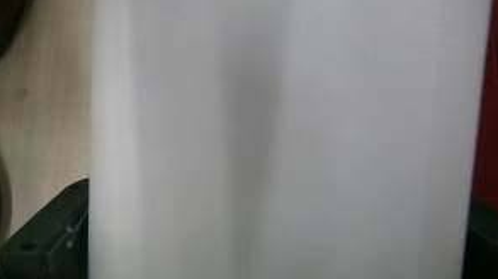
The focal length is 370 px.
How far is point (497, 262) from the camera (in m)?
0.062
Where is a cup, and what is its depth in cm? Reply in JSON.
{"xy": [286, 136], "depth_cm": 5.0}
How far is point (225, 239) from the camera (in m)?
0.053
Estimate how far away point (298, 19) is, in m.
0.047
